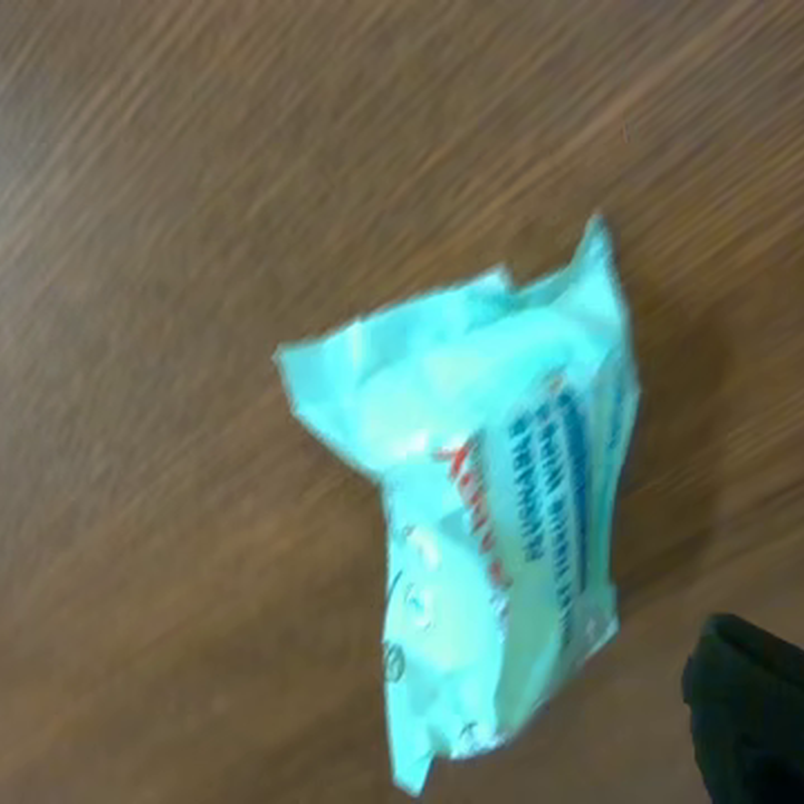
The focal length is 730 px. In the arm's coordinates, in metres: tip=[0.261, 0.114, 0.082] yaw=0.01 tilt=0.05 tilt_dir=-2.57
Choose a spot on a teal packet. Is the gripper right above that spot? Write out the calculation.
Teal packet: at (465, 394)
Going straight down, the gripper lands at: (343, 472)
Gap right in the image ≈ 0.022 m
Gap up in the image ≈ 0.013 m
Image right, in the arm's axes = (cos(yaw), sin(yaw)) = (cos(0.01), sin(0.01)) = (1.000, 0.010)
Image up, in the arm's axes = (-sin(yaw), cos(yaw)) = (-0.010, 1.000)
Move = gap right * image right + gap up * image up = 0.022 * (1.000, 0.010) + 0.013 * (-0.010, 1.000) = (0.022, 0.013) m
Target = tip + move = (0.261, 0.114) + (0.022, 0.013) = (0.283, 0.127) m
Distance to move = sqrt(0.022^2 + 0.013^2) = 0.026 m
Lined up (within 0.02 m)? 0.026 >= 0.02, so no
